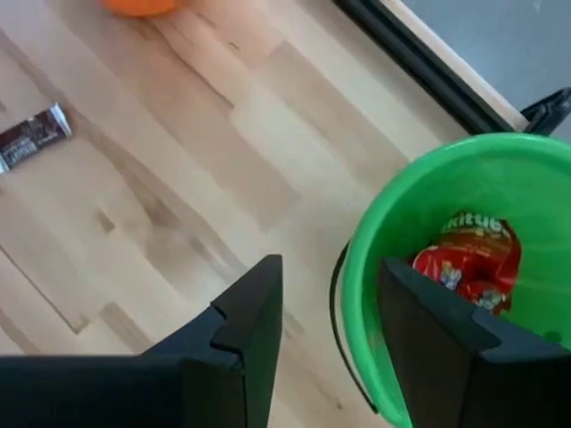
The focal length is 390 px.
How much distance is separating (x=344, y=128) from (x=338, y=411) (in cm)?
23.6

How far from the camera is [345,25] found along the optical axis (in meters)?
0.334

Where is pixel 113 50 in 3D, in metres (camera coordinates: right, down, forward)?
(-0.152, -0.145, 0.348)

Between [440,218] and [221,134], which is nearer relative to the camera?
[440,218]

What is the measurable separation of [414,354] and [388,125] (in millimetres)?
276

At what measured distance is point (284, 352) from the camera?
32.3 cm

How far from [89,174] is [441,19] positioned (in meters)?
1.188

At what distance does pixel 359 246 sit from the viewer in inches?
7.49

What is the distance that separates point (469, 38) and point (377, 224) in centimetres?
121.8

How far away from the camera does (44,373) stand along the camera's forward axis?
3.6 cm

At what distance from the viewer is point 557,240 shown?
241 millimetres

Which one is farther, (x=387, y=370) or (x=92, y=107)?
(x=92, y=107)

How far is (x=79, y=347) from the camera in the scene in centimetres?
33.5

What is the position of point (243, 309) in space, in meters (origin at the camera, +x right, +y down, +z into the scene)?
(-0.008, 0.018, 0.074)

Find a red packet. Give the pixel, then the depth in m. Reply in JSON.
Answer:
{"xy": [472, 256], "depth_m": 0.253}

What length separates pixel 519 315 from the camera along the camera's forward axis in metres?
0.274

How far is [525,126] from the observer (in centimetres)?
30.5

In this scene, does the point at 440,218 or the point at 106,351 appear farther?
the point at 106,351
